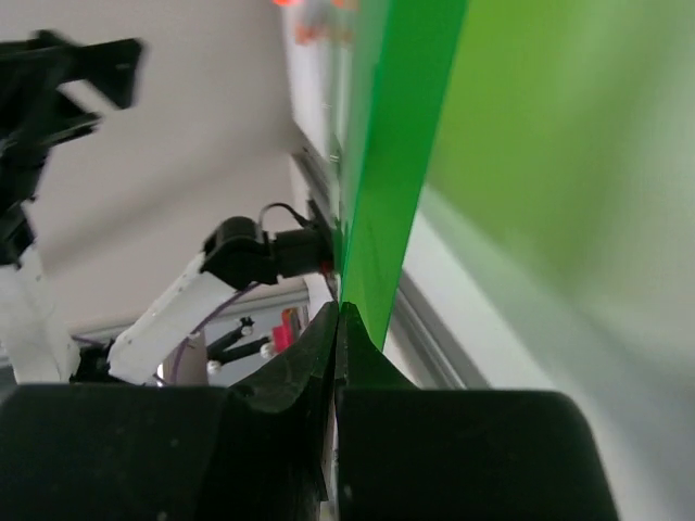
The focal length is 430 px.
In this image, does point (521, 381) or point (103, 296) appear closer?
point (521, 381)

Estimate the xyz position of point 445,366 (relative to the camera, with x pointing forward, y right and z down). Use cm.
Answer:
(25.3, 5.3, 6.5)

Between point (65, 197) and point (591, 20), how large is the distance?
0.827 metres

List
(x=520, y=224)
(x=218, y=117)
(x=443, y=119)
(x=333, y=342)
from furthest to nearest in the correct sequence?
(x=218, y=117) → (x=443, y=119) → (x=520, y=224) → (x=333, y=342)

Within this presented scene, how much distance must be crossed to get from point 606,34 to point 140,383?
61.0cm

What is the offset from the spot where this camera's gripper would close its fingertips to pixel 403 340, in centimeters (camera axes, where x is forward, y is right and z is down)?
(17.4, 4.1, 4.3)

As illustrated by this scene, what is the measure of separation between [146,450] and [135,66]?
44.4 centimetres

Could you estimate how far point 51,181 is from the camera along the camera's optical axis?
2.304 ft

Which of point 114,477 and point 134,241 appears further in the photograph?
point 134,241

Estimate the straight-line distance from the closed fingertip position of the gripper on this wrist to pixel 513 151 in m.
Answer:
0.083

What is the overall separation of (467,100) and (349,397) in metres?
0.165

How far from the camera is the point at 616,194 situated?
110mm

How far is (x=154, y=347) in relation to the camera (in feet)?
1.781

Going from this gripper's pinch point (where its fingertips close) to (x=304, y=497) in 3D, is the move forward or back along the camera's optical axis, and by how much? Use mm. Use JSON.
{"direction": "back", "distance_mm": 79}

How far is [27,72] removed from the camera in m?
0.312

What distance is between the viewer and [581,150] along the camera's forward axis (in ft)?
0.392

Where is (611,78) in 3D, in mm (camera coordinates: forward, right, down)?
(106, 64, -45)

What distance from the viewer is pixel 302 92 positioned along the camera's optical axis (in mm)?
576

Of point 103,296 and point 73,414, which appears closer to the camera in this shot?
point 73,414

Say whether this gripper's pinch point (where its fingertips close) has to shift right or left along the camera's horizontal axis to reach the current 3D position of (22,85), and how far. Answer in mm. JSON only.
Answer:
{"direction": "left", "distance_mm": 245}

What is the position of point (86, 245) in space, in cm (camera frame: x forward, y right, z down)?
(76.5, -49.1, -2.1)

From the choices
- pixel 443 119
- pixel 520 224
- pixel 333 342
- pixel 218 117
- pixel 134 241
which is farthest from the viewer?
pixel 134 241

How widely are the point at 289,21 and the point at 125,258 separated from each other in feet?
1.712

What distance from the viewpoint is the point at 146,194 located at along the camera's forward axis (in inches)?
29.57

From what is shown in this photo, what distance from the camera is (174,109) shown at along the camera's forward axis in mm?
700

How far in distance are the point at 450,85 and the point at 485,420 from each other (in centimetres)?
17.9

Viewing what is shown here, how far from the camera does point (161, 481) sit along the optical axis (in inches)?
1.16
